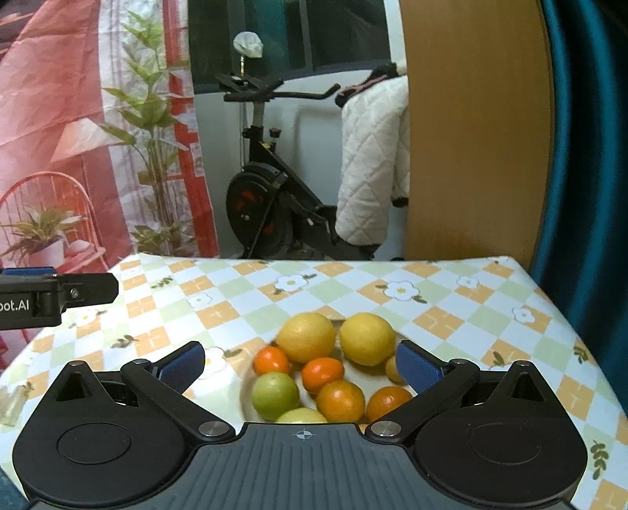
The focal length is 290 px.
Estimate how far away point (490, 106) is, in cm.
39.8
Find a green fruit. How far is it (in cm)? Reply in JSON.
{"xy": [275, 392], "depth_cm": 24.2}
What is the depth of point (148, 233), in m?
1.007
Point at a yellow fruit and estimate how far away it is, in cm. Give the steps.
Location: (367, 339)
Edge pixels: (339, 339), (395, 339)
Apparent span = 395 - 339 = 56 px
Actual span ≈ 5.8 cm
Distance from the camera = focal length · actual span / apparent span = 290 · 5.8 / 56 = 30.0 cm
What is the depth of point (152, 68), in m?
0.777
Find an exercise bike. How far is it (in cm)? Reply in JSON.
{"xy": [273, 211], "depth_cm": 131.0}
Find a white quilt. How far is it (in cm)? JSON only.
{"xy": [376, 117], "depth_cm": 68.1}
